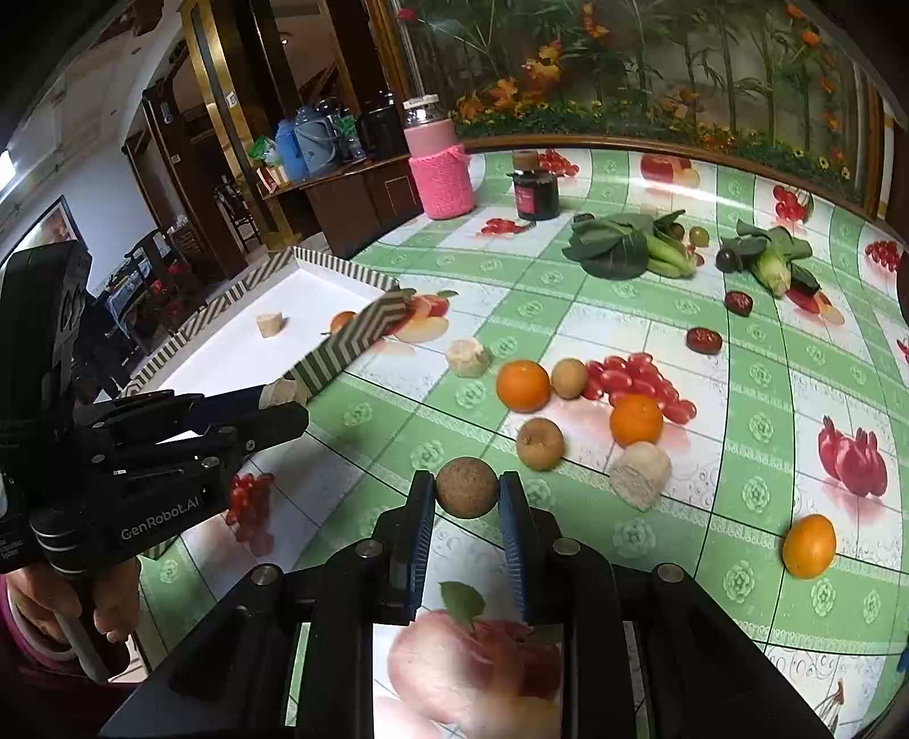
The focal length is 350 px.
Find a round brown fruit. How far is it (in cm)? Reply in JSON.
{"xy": [467, 486], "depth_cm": 11.1}
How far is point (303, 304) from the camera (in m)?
0.35
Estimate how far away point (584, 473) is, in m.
0.18
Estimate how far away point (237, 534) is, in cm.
18.8
